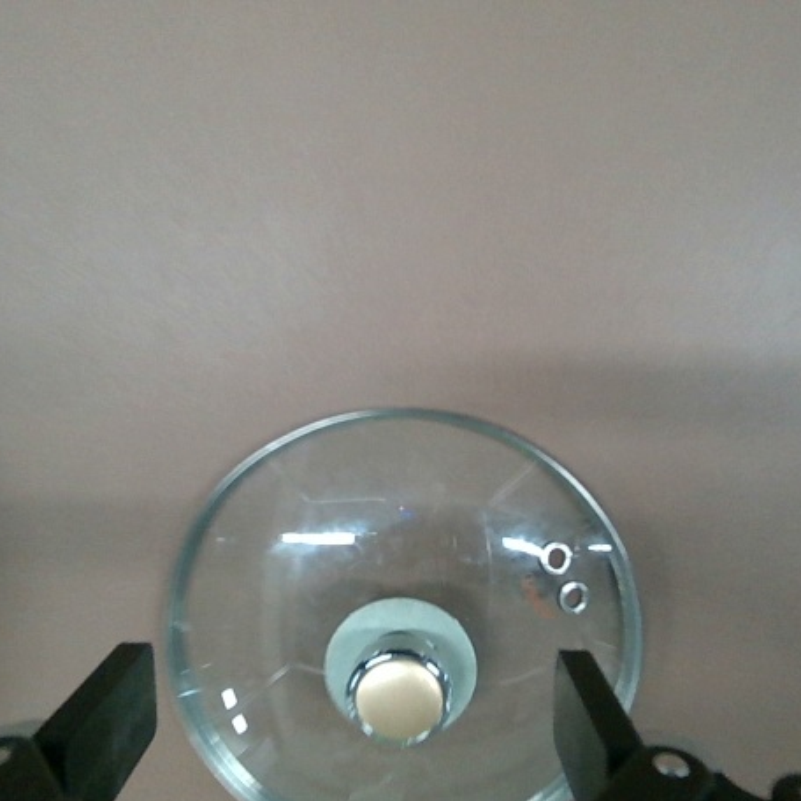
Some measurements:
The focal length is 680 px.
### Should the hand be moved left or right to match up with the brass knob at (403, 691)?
right

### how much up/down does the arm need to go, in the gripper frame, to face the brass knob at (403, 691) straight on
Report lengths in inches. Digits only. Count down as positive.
+2.2

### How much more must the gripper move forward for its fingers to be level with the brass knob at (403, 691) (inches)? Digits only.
4.4

